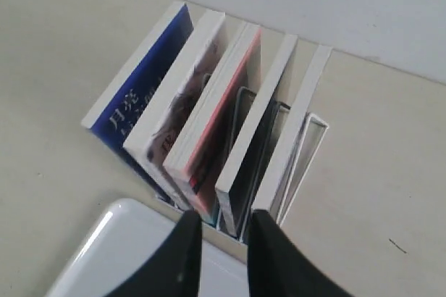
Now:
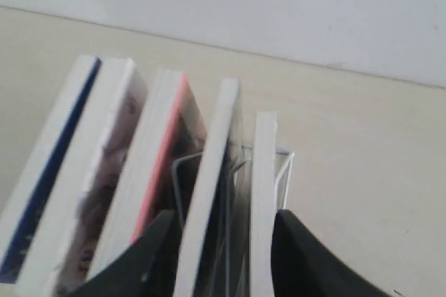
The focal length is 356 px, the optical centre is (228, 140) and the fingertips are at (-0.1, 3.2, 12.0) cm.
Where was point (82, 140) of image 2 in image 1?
[184, 56]
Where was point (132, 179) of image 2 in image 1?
[209, 96]
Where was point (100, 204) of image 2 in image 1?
[183, 108]
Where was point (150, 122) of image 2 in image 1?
[231, 55]
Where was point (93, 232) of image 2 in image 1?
[175, 125]
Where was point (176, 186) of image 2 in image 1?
[236, 106]
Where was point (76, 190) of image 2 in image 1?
[174, 89]
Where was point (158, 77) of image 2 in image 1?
[242, 26]
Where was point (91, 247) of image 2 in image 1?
[172, 135]
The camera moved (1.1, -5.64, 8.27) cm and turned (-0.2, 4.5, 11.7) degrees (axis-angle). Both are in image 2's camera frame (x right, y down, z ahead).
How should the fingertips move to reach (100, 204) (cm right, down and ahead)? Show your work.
In image 1: (183, 108)
Lens distortion: small
Without the rotation = (183, 108) rotated by (0.2, -4.5, -11.7) degrees = (149, 119)
Disparity in y = 119 - 204 = -85 px
Pixels from centre = 119 - 140 = -21 px
Depth = (focal length * move down - pixels from centre * move ahead) / disparity = (356 * (-5.64) - (-21) * 8.27) / (-85) = (-2007.84 - (-173.67)) / (-85) = -1834.17 / (-85) = 21.6 cm
Right of the camera = (x - centre x) * depth / focal length = (100 - 228) * 21.6 / 356 = -7.8 cm
Down from the camera = (y - centre y) * depth / focal length = (204 - 140) * 21.6 / 356 = 3.9 cm
From the fingertips = (right, down, depth) - fingertips = (-7.8, 3.9, 21.6) - (-0.1, 3.2, 12.0) = (-7.7, 0.7, 9.6) cm
Between the fingers? no
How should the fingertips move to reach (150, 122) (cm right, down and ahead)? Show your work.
In image 1: (231, 55)
Lens distortion: small
Without the rotation = (231, 55) rotated by (0.2, -4.5, -11.7) degrees = (186, 57)
Disparity in y = 57 - 122 = -65 px
Pixels from centre = 57 - 140 = -83 px
Depth = (focal length * move down - pixels from centre * move ahead) / disparity = (356 * (-5.64) - (-83) * 8.27) / (-65) = (-2007.84 - (-686.41)) / (-65) = -1321.43 / (-65) = 20.3 cm
Right of the camera = (x - centre x) * depth / focal length = (150 - 228) * 20.3 / 356 = -4.4 cm
Down from the camera = (y - centre y) * depth / focal length = (122 - 140) * 20.3 / 356 = -1.0 cm
From the fingertips = (right, down, depth) - fingertips = (-4.4, -1.0, 20.3) - (-0.1, 3.2, 12.0) = (-4.3, -4.2, 8.3) cm
Between the fingers? no
